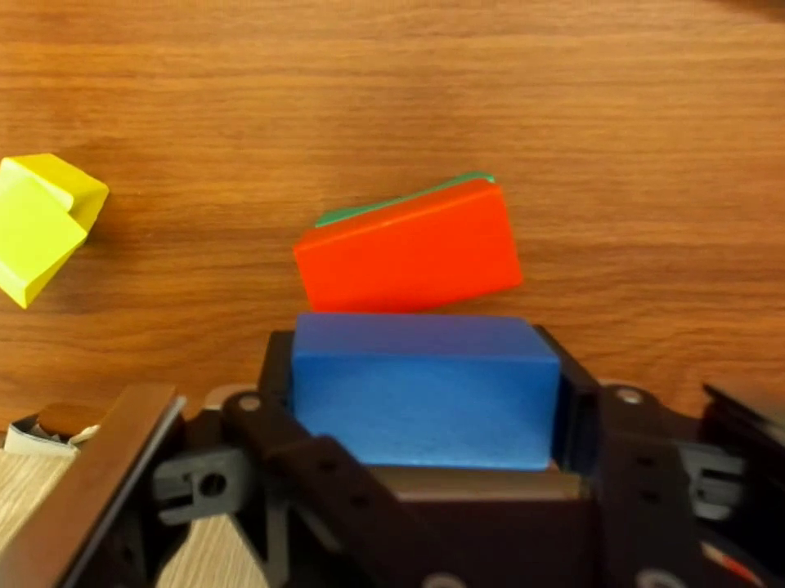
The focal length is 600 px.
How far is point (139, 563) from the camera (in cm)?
10.2
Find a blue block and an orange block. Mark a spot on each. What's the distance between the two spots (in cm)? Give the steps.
Blue block: at (425, 412), depth ≈ 14.2 cm
Orange block: at (413, 251), depth ≈ 17.1 cm
Gap in the image plane ≈ 4.0 cm
Depth gap = 17.1 − 14.2 = 2.9 cm
Distance = √(gap in the image plane² + depth gap²) = √(4.0² + 2.9²) = 4.9 cm
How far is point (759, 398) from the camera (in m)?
0.12
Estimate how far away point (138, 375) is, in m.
0.26
